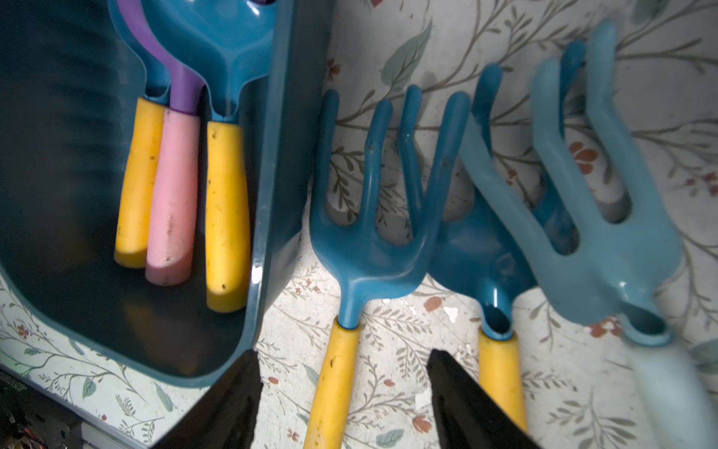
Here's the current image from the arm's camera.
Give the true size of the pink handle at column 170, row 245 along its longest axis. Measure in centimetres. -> Approximately 9.8 centimetres
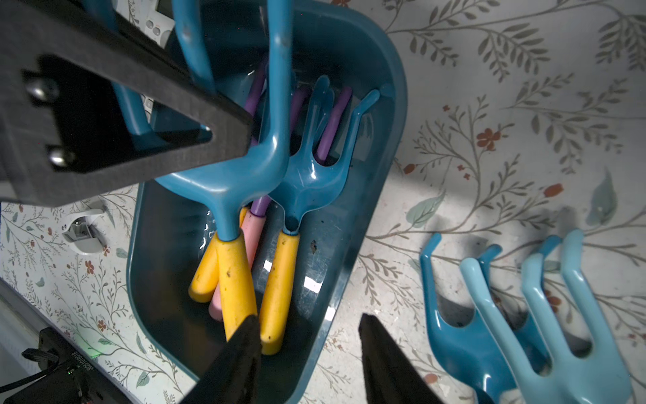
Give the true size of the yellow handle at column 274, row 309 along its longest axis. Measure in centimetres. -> Approximately 9.0 centimetres
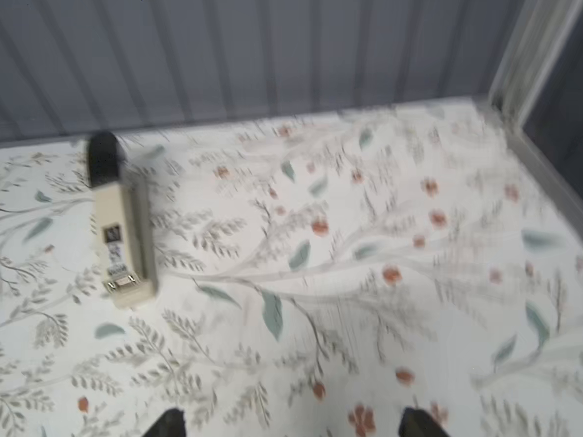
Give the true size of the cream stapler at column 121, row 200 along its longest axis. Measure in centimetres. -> Approximately 15.7 centimetres
